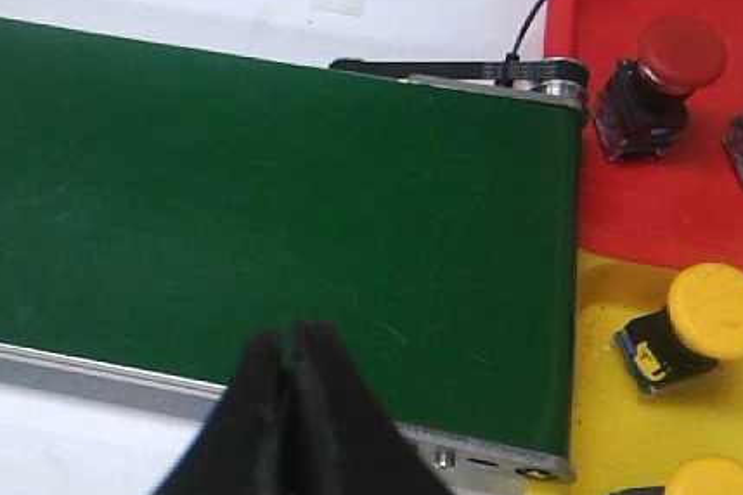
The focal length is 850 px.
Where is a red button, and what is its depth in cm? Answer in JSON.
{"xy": [681, 52], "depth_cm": 37.2}
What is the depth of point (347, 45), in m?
0.47
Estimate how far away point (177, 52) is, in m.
0.38
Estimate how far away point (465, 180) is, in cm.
35.2
